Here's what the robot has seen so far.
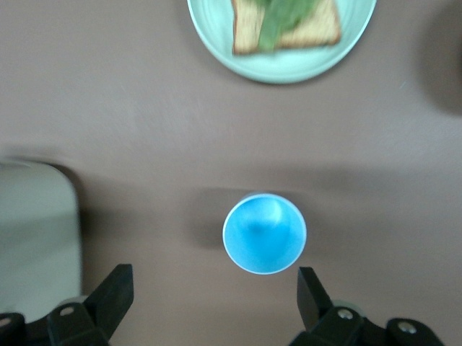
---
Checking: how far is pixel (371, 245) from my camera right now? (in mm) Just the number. 341
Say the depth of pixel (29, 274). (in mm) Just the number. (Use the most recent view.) 261
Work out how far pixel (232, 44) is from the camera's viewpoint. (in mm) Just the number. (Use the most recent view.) 299
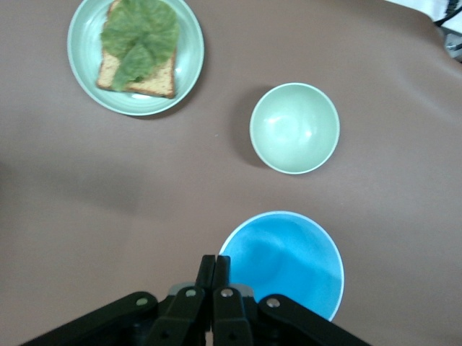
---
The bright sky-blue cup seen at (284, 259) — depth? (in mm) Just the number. 211
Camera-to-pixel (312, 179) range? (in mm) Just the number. 481
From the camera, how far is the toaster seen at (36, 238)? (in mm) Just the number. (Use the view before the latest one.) 268
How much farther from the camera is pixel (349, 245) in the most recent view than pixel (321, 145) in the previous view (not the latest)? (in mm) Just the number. 166
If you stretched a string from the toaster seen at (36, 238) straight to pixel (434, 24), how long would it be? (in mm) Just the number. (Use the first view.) 478
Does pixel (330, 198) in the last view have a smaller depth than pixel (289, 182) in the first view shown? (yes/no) no
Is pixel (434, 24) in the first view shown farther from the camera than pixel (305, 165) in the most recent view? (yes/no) no
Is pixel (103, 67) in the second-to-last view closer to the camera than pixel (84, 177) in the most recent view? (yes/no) yes
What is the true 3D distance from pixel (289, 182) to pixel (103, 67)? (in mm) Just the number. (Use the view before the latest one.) 261
